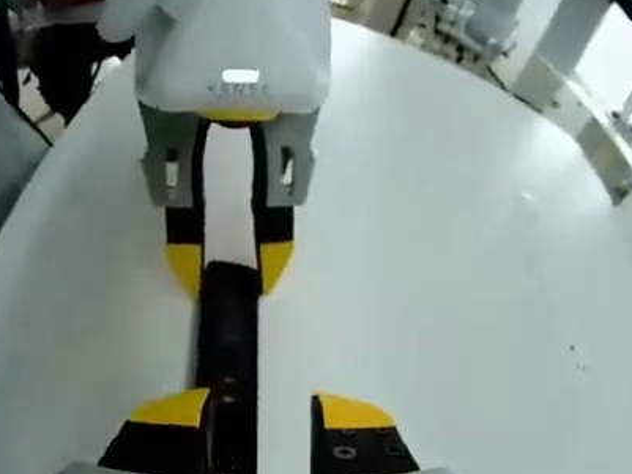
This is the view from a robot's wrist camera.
From the viewpoint of this photo, the spot at x=427, y=38 is 241.1 centimeters away.
The depth of the spot at x=174, y=197 is 16.7 centimeters.
Between the spot at x=171, y=30 and the spot at x=85, y=181, the more distant from the lens is the spot at x=85, y=181.
